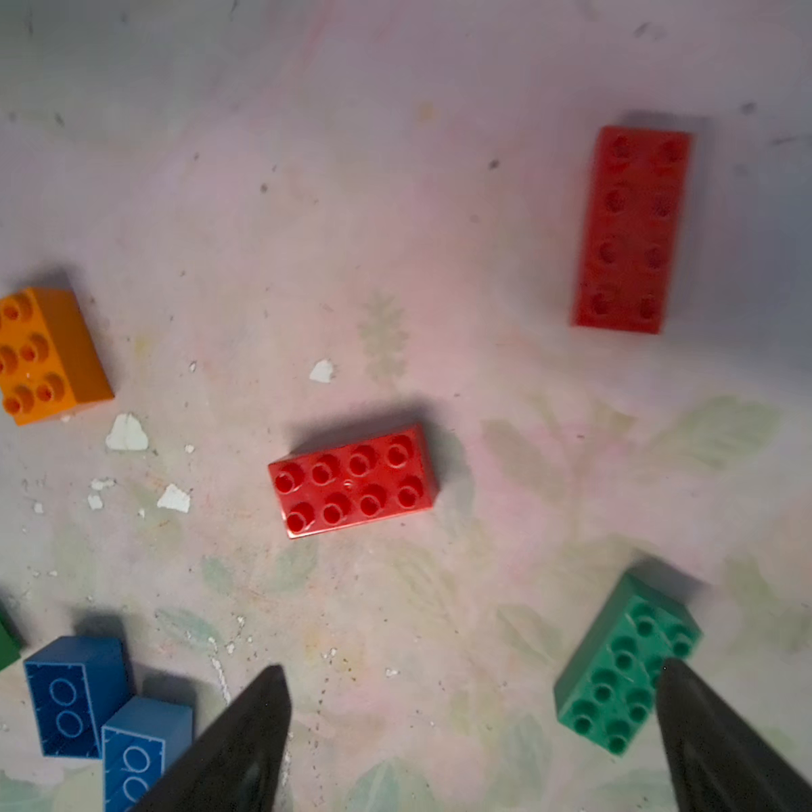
Input: Is the orange studded plastic brick at (42,359) most distant from the left or right edge of the photo?
a) right
b) left
Output: a)
Input: If the image were flipped so that up becomes down, which side of the red studded plastic brick at (641,159) would the orange studded plastic brick at (42,359) be on, left or right?
a) left
b) right
Output: a)
Input: Which side of the photo is the red studded plastic brick at (641,159) not on, right or left?
a) right
b) left
Output: b)
Input: Reading the photo as a north-up map, which of the orange studded plastic brick at (42,359) or the red studded plastic brick at (641,159) would you reach first when walking in from its southern edge?
a) the orange studded plastic brick
b) the red studded plastic brick
Output: a)
